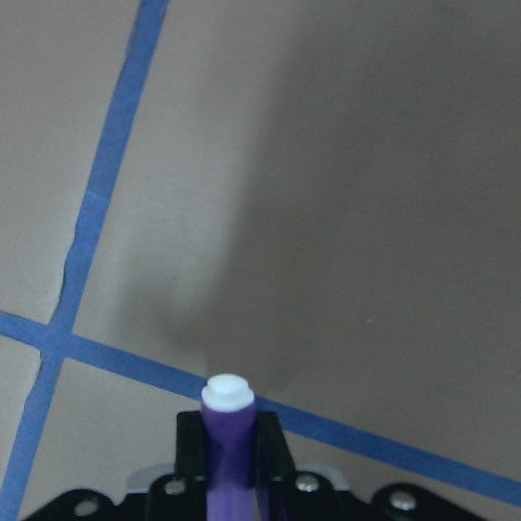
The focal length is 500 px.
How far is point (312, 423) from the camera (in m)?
0.194
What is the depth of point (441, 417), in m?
0.190
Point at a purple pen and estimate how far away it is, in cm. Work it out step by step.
Position in the image: (229, 413)
Opposite edges: (207, 447), (251, 447)
Size in the image = 251 − 207 = 44 px
True size ≈ 1.2 cm
Depth = focal length × true size ÷ size in the image = 500 × 1.2 ÷ 44 = 13.6 cm
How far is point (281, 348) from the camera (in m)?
0.190
